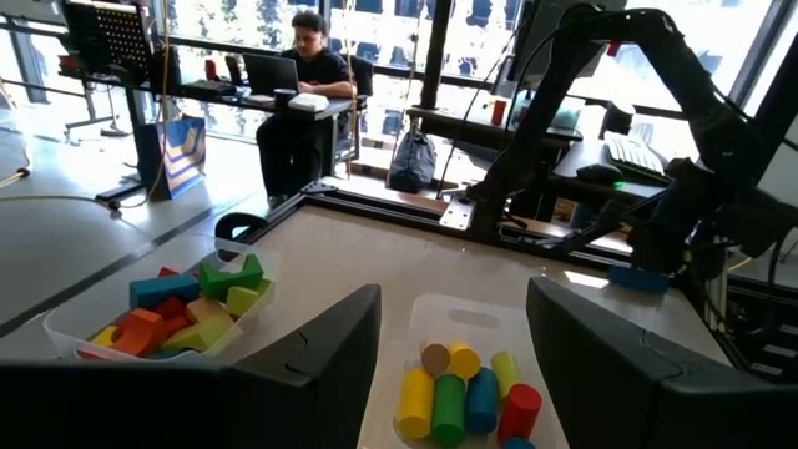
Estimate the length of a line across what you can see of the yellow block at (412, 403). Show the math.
True span ≈ 3.0 cm
Opposite edges: (399, 402), (431, 405)
Span in the image = √((431 - 399)² + (405 - 402)²) = 32 px
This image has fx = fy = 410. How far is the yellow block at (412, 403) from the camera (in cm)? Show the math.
Depth = focal length × true span / span in the image = 410 × 3.0 / 32 = 38.4 cm
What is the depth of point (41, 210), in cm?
243.9
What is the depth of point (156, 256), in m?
0.47
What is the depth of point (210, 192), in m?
2.94
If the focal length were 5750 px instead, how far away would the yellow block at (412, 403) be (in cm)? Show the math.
Depth = focal length × true span / span in the image = 5750 × 3.0 / 32 = 539.1 cm
